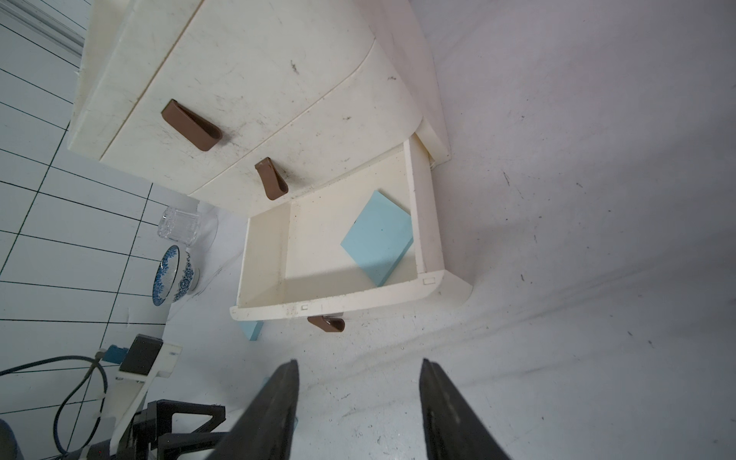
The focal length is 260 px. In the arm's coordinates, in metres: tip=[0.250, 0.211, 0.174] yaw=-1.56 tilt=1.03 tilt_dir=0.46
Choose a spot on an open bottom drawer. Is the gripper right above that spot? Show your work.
Open bottom drawer: pixel (350, 302)
Spot straight below the gripper: (472, 364)
Offset right in the picture ~ -0.071 m
Offset up in the picture ~ 0.043 m
Picture right, in the arm's axes = (cos(yaw), sin(yaw)) = (cos(-1.56), sin(-1.56)) = (0.011, -1.000)
Picture up, in the arm's axes = (-sin(yaw), cos(yaw)) = (1.000, 0.011)
Move = offset right * picture right + offset up * picture up = -0.071 * (0.011, -1.000) + 0.043 * (1.000, 0.011) = (0.042, 0.071) m
Target = tip + move = (0.250, 0.211) + (0.042, 0.071) = (0.292, 0.282) m
Length of the move = sqrt(0.042**2 + 0.071**2) = 0.082 m
Lined up (within 0.02 m)? 0.082 >= 0.02, so no
